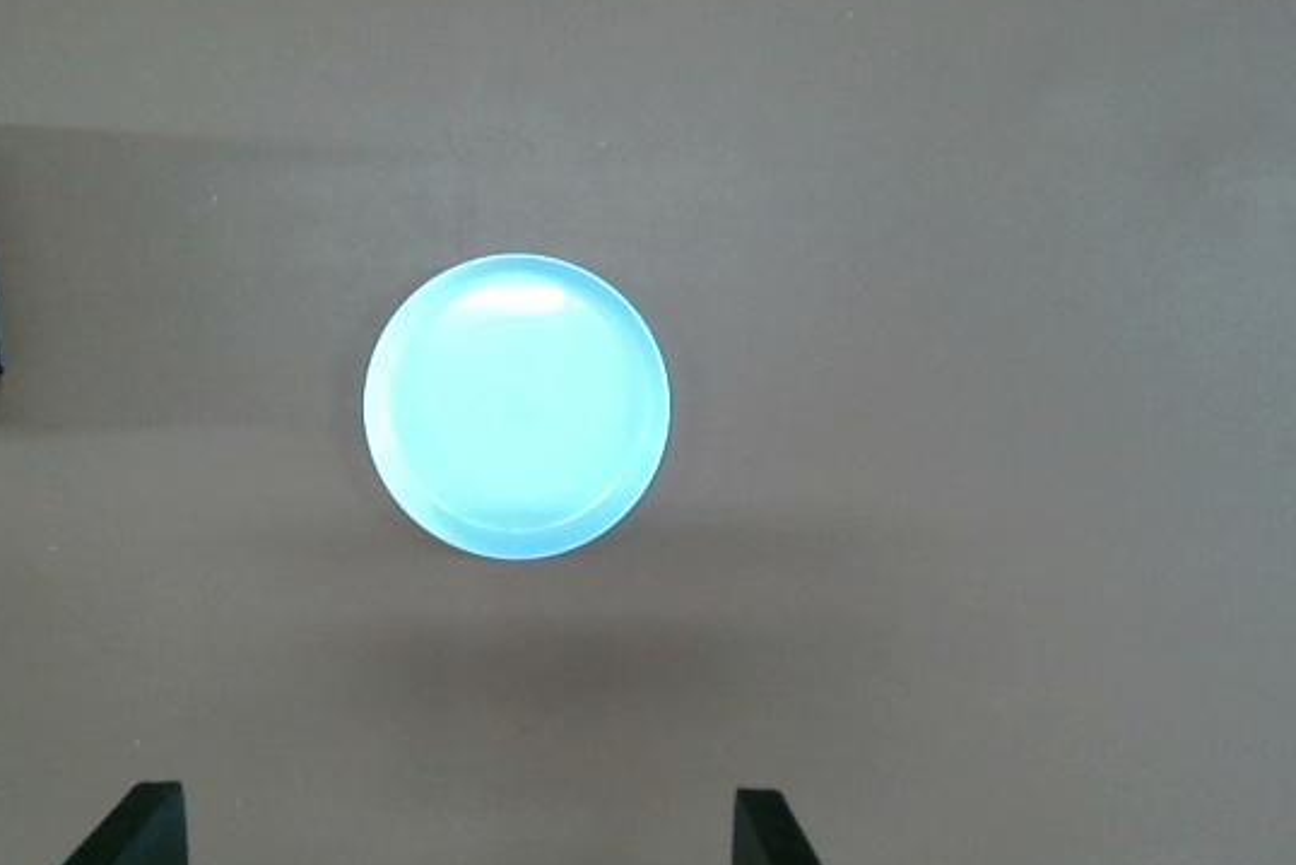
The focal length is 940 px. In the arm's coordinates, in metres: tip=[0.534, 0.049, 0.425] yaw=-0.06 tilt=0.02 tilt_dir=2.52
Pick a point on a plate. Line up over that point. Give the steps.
Plate: at (516, 386)
Spot straight below the gripper: (519, 498)
Offset right in the picture ≈ -0.001 m
Offset up in the picture ≈ 0.070 m
Picture right, in the arm's axes = (cos(yaw), sin(yaw)) = (cos(-0.06), sin(-0.06)) = (0.998, -0.060)
Picture up, in the arm's axes = (-sin(yaw), cos(yaw)) = (0.060, 0.998)
Move = offset right × picture right + offset up × picture up = -0.001 × (0.998, -0.060) + 0.070 × (0.060, 0.998) = (0.003, 0.070) m
New position = tip + move = (0.534, 0.049) + (0.003, 0.070) = (0.537, 0.119) m
Distance to move = √(0.003² + 0.070²) = 0.070 m
Lined up already (within 0.02 m)? 0.070 ≥ 0.02, so no
